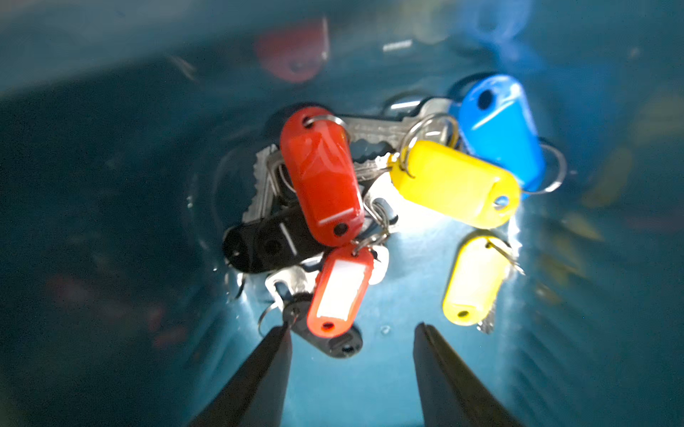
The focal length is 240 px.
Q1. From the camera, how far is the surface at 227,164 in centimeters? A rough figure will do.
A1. 9cm

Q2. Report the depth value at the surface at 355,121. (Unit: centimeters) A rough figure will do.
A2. 8cm

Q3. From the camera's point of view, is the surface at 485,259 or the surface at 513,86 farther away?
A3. The surface at 485,259

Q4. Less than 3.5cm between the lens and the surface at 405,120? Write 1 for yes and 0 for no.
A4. 0

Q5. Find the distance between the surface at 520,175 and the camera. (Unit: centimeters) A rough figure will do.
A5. 8cm

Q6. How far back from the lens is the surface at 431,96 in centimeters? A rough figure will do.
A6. 8cm

